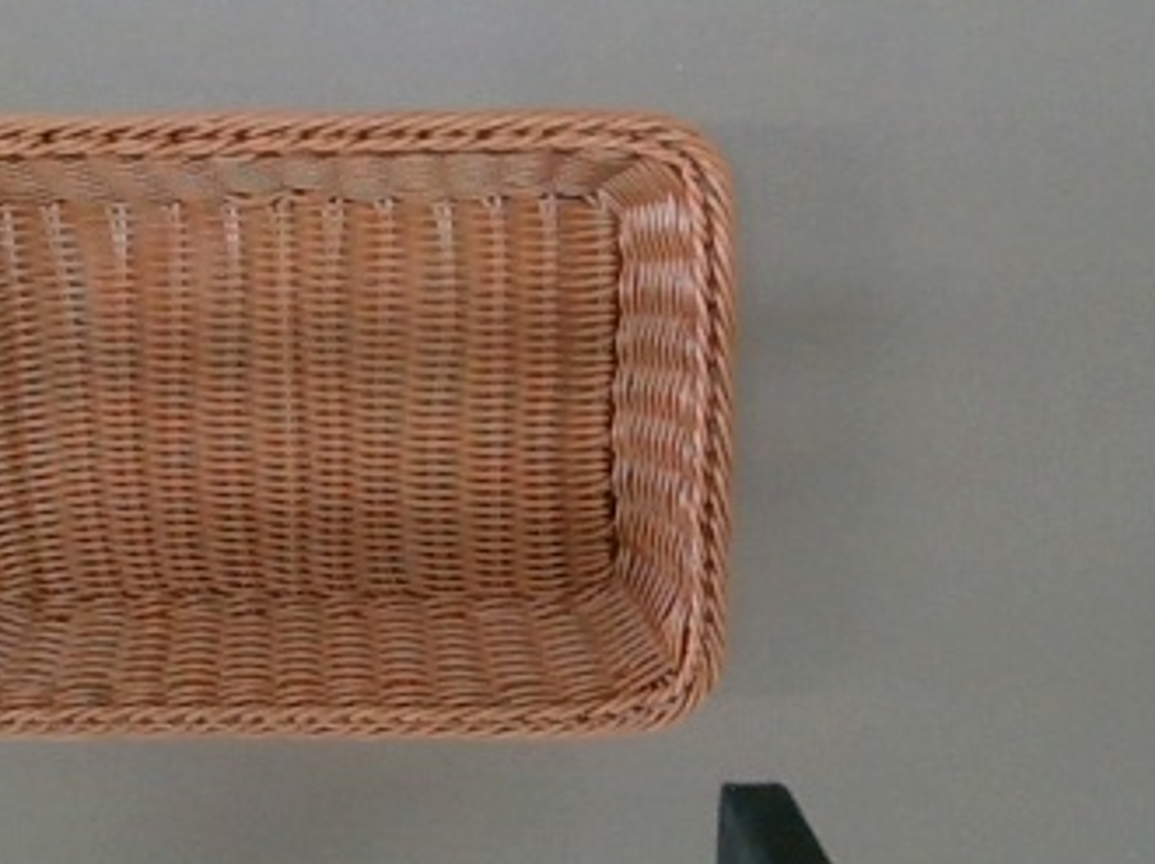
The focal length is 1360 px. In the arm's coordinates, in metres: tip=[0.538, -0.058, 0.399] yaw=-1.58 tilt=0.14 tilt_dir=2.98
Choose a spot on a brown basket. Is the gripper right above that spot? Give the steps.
Brown basket: at (236, 425)
Spot straight below the gripper: (400, 238)
Offset right in the image ~ -0.069 m
Offset up in the image ~ -0.077 m
Image right, in the arm's axes = (cos(yaw), sin(yaw)) = (cos(-1.58), sin(-1.58)) = (-0.009, -1.000)
Image up, in the arm's axes = (-sin(yaw), cos(yaw)) = (1.000, -0.009)
Move = offset right * image right + offset up * image up = -0.069 * (-0.009, -1.000) + (-0.077) * (1.000, -0.009) = (-0.076, 0.070) m
Target = tip + move = (0.538, -0.058) + (-0.076, 0.070) = (0.462, 0.012) m
Length of the move = sqrt((-0.076)**2 + 0.070**2) = 0.103 m
Lined up (within 0.02 m)? 0.103 >= 0.02, so no
